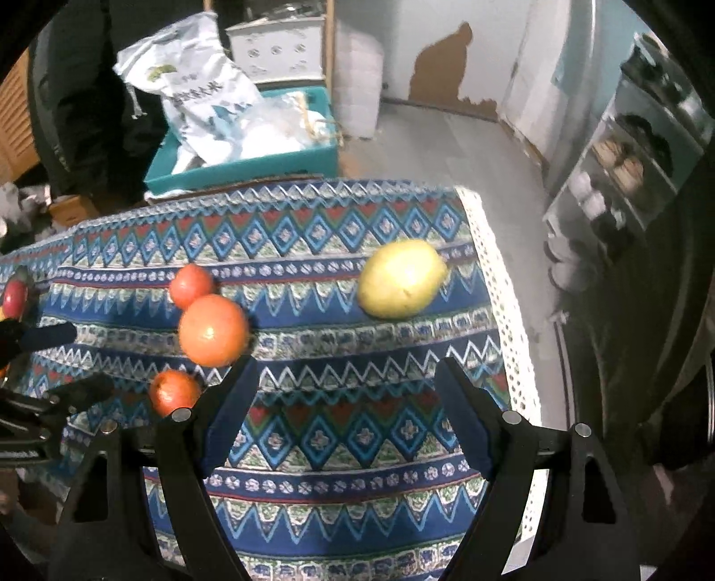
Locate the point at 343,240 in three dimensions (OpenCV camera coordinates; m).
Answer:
(-0.002, -0.052, 0.291)

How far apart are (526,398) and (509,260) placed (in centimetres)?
70.3

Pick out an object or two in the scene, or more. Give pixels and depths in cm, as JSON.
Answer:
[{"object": "teal plastic crate", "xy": [244, 168], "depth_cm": 39.5}, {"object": "white printed sack", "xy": [201, 96], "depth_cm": 37.6}, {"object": "pale yellow-green oval fruit", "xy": [402, 278], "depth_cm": 20.8}]

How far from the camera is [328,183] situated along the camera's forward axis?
1.023ft

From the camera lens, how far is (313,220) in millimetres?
298

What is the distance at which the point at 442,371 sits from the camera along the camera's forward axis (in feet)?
0.337

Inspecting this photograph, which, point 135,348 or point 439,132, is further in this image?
point 439,132

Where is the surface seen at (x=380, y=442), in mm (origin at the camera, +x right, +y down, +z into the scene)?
(28, 125, 199)

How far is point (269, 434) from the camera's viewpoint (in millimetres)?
202

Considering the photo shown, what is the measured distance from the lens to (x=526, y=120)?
42.00 inches

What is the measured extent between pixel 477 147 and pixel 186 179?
123.9cm

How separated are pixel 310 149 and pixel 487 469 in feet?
1.445

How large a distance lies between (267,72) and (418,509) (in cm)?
79.7

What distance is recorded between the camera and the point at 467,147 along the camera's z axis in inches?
42.26

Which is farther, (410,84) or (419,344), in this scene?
(410,84)

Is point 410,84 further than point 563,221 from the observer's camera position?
Yes

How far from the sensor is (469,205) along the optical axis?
0.297m

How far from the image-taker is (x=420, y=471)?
0.182 m
